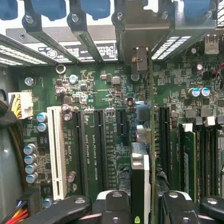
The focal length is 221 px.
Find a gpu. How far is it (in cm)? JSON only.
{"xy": [140, 188], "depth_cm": 12.3}
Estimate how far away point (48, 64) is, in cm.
19.8
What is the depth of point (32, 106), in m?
0.20
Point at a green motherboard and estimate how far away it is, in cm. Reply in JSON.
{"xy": [103, 101], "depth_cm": 21.1}
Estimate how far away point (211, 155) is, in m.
0.22
